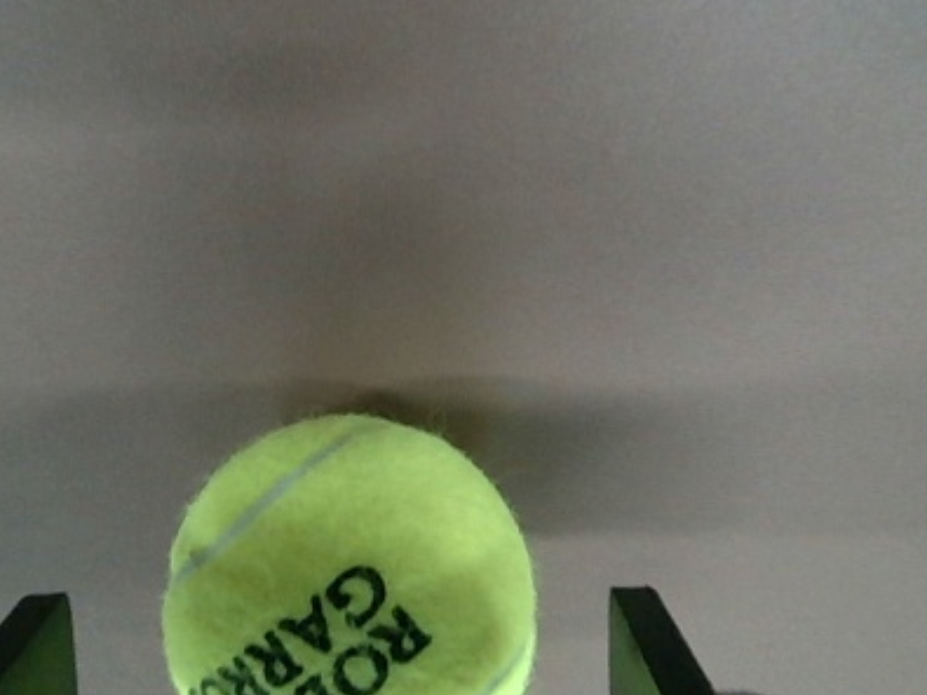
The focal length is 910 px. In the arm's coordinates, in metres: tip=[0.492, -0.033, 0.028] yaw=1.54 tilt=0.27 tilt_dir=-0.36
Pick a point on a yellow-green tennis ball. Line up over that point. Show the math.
Yellow-green tennis ball: pixel (353, 602)
Spot straight below the gripper: (342, 606)
Offset right in the image ≈ 0.005 m
Offset up in the image ≈ 0.016 m
Image right, in the arm's axes = (cos(yaw), sin(yaw)) = (cos(1.54), sin(1.54)) = (0.031, 1.000)
Image up, in the arm's axes = (-sin(yaw), cos(yaw)) = (-1.000, 0.031)
Move = offset right × image right + offset up × image up = 0.005 × (0.031, 1.000) + 0.016 × (-1.000, 0.031) = (-0.016, 0.005) m
New position = tip + move = (0.492, -0.033) + (-0.016, 0.005) = (0.476, -0.028) m
Length of the move = √((-0.016)² + 0.005²) = 0.017 m
Lined up already (within 0.02 m)? 0.017 < 0.02, so yes
